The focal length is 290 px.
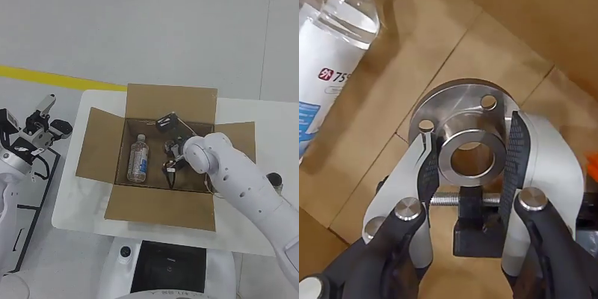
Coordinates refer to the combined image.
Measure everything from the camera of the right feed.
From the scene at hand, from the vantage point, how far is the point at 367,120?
22.9 centimetres

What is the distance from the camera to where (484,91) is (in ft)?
0.47

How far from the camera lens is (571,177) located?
3.78 inches

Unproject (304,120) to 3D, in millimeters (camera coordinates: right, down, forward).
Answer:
(-89, -16, 184)

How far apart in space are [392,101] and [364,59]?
1.47 inches

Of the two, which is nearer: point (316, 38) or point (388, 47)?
point (316, 38)

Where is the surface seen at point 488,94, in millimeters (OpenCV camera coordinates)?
(20, -26, 145)

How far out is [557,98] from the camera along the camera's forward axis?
0.20m

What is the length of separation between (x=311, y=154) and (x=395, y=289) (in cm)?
19.5

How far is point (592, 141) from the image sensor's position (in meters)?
0.20

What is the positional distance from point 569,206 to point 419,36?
160 millimetres

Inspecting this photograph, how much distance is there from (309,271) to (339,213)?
4.6 centimetres

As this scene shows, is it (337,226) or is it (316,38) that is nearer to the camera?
(316,38)

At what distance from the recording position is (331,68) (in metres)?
0.17

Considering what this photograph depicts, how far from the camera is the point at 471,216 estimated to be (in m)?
0.17

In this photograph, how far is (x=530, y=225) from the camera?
0.09 m
